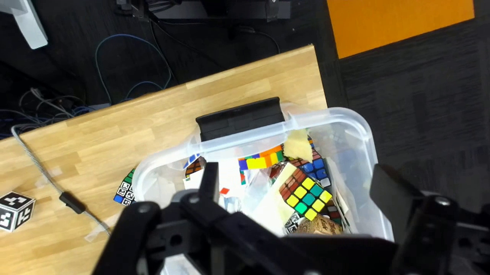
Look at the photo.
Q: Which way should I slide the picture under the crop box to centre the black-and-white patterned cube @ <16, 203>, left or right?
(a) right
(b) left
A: a
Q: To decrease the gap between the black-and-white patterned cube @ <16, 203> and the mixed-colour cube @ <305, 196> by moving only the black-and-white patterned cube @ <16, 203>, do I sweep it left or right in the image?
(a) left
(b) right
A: b
